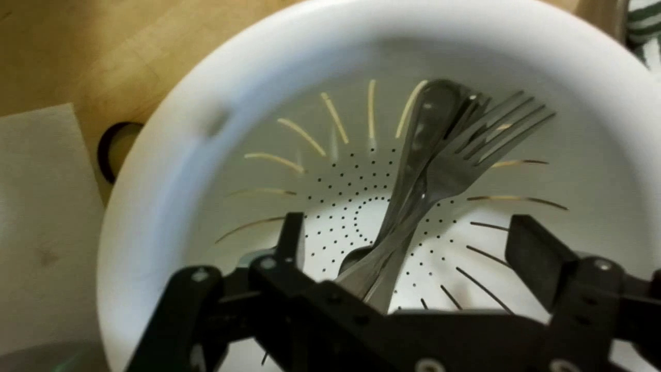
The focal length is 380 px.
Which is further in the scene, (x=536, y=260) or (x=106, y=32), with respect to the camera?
(x=106, y=32)

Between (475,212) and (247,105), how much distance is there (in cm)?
20.0

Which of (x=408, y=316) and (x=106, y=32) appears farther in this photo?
(x=106, y=32)

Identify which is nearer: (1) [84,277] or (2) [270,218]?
(2) [270,218]

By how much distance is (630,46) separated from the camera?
0.657 ft

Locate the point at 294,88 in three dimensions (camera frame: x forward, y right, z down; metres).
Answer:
(0.164, -0.017, -0.043)

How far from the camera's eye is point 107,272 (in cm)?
16.3

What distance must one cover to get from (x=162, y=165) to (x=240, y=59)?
0.182 ft

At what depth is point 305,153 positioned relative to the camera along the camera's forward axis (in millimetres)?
275

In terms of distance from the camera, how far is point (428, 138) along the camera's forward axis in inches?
8.53

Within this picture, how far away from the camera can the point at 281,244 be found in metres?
0.129

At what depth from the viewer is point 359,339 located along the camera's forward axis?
7.8cm

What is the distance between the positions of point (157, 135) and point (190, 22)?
176mm

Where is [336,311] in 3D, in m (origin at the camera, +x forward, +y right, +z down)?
(0.087, 0.001, 0.029)

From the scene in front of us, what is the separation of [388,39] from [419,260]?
8.06 inches

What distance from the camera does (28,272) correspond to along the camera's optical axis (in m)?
0.338

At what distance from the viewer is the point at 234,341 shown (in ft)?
0.381

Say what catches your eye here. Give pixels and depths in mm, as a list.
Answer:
- cutlery (447, 175): 224 mm
